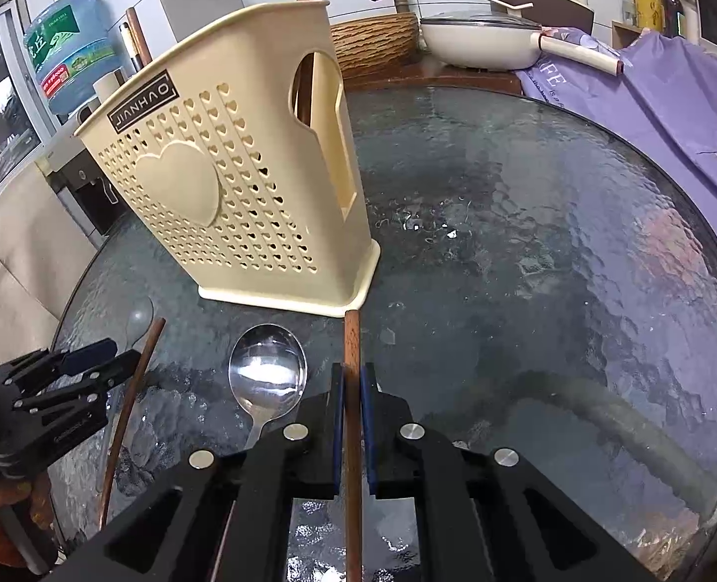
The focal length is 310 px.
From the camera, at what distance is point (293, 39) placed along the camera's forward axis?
0.076 meters

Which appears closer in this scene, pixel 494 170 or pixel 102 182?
pixel 494 170

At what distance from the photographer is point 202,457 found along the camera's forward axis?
2.42 inches

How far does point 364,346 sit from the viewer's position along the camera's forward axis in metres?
0.162

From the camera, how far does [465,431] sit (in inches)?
4.83

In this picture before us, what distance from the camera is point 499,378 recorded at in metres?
0.134

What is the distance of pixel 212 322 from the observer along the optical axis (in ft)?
0.647

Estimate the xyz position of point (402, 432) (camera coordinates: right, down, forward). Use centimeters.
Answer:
(1.2, 3.8, 7.6)

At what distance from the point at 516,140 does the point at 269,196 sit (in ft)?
0.968

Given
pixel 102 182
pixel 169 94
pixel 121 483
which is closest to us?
pixel 169 94

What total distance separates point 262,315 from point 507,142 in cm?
29.7

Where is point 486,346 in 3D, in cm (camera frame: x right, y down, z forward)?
(6.6, 2.9, 14.6)

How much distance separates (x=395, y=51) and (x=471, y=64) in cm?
18.0

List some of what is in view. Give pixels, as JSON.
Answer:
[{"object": "green label", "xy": [53, 35]}, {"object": "purple flowered cloth", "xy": [673, 106]}, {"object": "white pan", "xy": [479, 41]}]

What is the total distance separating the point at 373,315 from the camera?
0.174 metres

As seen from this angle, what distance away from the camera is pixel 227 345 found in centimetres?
18.1

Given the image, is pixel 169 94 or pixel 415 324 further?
pixel 415 324

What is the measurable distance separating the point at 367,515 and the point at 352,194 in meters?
0.154
